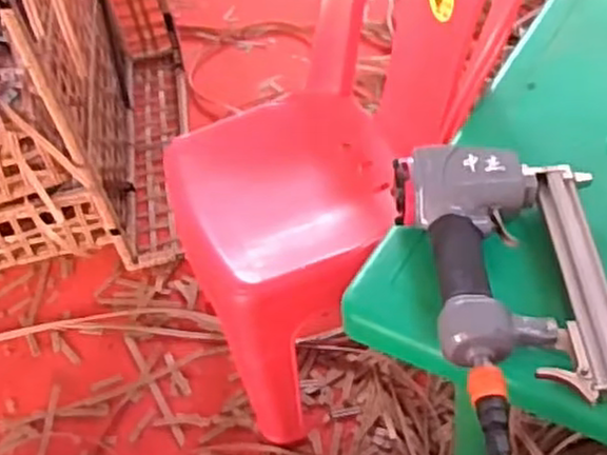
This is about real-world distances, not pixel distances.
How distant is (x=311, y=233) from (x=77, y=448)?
0.473m

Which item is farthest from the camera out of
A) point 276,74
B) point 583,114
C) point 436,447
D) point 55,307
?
point 276,74

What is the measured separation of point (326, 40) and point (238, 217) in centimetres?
26.7

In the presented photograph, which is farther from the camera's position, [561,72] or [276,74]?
[276,74]

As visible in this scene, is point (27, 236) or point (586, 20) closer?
point (586, 20)

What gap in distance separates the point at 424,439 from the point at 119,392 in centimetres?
45.5

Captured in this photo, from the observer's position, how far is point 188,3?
5.957 ft

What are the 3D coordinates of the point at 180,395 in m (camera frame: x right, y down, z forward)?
(-0.183, 0.251, 1.131)

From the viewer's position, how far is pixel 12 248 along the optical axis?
1.284m

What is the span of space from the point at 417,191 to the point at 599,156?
0.205 metres

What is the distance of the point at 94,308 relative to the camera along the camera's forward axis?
124.8 cm

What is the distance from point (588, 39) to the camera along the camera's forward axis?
0.844 m

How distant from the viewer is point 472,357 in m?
0.560

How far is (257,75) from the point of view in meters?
1.607

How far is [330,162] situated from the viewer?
103.2cm

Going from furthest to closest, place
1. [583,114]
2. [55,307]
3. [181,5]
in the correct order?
[181,5], [55,307], [583,114]

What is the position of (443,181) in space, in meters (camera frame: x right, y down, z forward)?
(0.116, -0.038, 0.641)

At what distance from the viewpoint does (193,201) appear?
3.210 feet

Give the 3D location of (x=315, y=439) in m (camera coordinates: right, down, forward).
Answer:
(0.017, 0.299, 1.067)

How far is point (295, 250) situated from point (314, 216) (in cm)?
7.3

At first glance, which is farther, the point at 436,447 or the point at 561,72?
the point at 436,447

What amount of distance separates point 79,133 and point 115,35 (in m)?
0.534

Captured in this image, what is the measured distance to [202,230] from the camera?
94.4 centimetres
